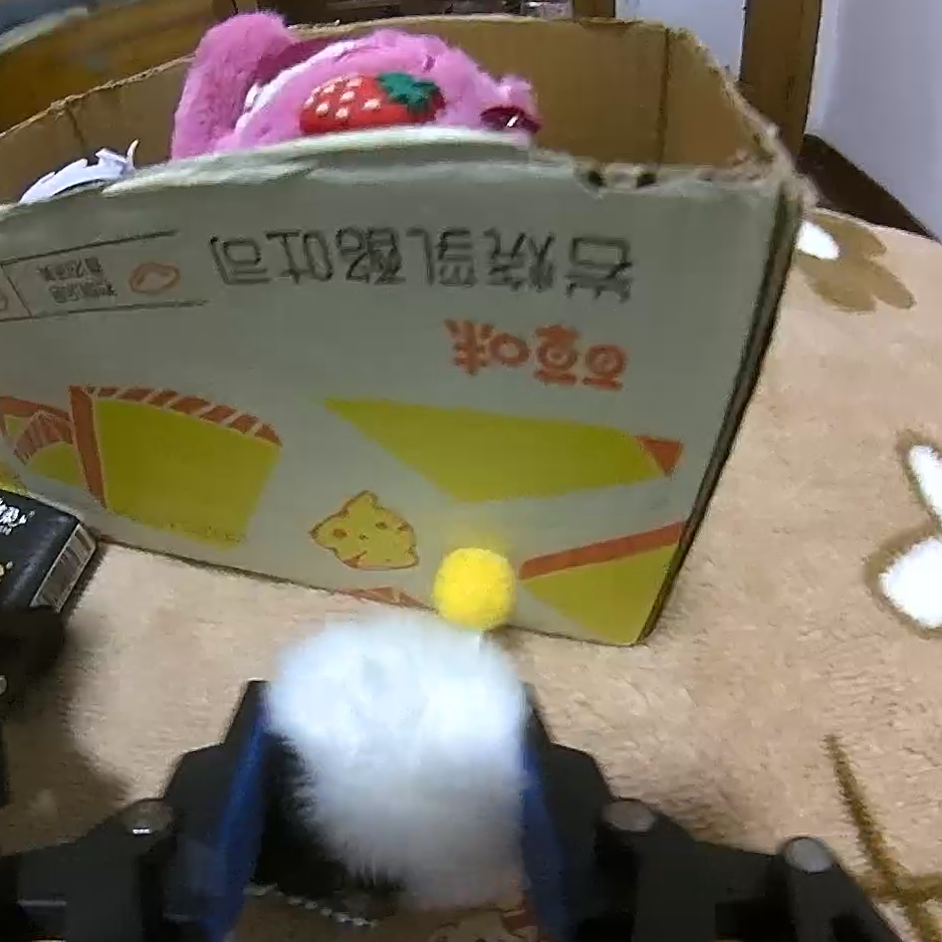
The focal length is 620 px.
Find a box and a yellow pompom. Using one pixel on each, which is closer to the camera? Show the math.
Box: at (348, 356), depth ≈ 8.8 cm
Yellow pompom: at (471, 590), depth ≈ 11.5 cm
Comparison: 8.8 < 11.5
Closer: box
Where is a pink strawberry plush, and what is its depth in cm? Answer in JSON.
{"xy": [329, 89], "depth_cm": 7.0}
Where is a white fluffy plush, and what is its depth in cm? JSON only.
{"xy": [400, 758], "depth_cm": 9.6}
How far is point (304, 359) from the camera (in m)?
0.09
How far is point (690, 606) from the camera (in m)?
0.14
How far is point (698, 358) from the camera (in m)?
0.07
